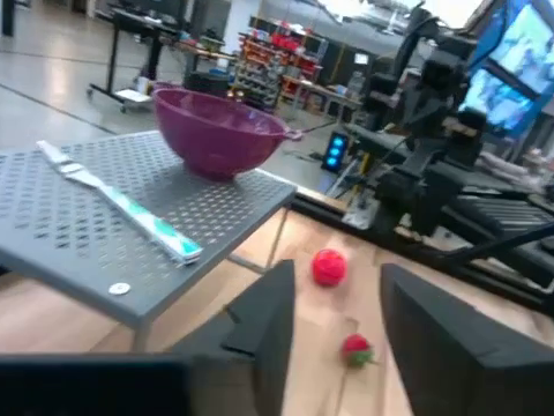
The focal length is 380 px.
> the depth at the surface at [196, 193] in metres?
0.39
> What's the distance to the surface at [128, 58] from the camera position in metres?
4.15
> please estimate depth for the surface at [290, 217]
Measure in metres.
0.77
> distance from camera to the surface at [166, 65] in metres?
4.13
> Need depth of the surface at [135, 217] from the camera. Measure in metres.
0.30
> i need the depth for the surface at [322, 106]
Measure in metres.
4.20
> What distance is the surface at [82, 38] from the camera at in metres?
4.45
